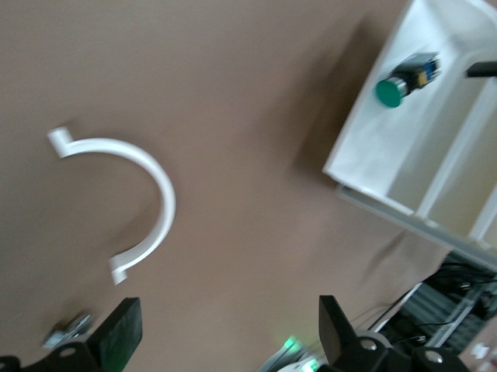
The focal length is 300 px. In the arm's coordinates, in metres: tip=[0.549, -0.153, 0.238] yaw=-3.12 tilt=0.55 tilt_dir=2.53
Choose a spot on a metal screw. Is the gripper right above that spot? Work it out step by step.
Metal screw: at (432, 356)
Where the gripper would land: (154, 174)
Offset right in the picture ≈ 0.035 m
Offset up in the picture ≈ 0.034 m (measured parallel to the ground, though from here the point appears below the landing spot)
Picture right, in the arm's axes = (cos(yaw), sin(yaw)) = (cos(-3.12), sin(-3.12)) = (-1.000, -0.022)
Picture up, in the arm's axes = (-sin(yaw), cos(yaw)) = (0.022, -1.000)
Move = offset right * picture right + offset up * picture up = 0.035 * (-1.000, -0.022) + 0.034 * (0.022, -1.000) = (-0.034, -0.035) m
Goal = tip + move = (0.549, -0.153) + (-0.034, -0.035) = (0.515, -0.188) m
Distance to move = sqrt((-0.034)^2 + (-0.035)^2) = 0.049 m
Lined up (within 0.02 m)? 0.049 >= 0.02, so no
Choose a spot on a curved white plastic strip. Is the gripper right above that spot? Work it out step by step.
Curved white plastic strip: at (64, 145)
Where the gripper would land: (154, 174)
Offset right in the picture ≈ -0.083 m
Offset up in the picture ≈ 0.048 m
Picture right, in the arm's axes = (cos(yaw), sin(yaw)) = (cos(-3.12), sin(-3.12)) = (-1.000, -0.022)
Picture up, in the arm's axes = (-sin(yaw), cos(yaw)) = (0.022, -1.000)
Move = offset right * picture right + offset up * picture up = -0.083 * (-1.000, -0.022) + 0.048 * (0.022, -1.000) = (0.084, -0.046) m
Goal = tip + move = (0.549, -0.153) + (0.084, -0.046) = (0.633, -0.199) m
Distance to move = sqrt(0.084^2 + (-0.046)^2) = 0.096 m
Lined up (within 0.02 m)? 0.096 >= 0.02, so no
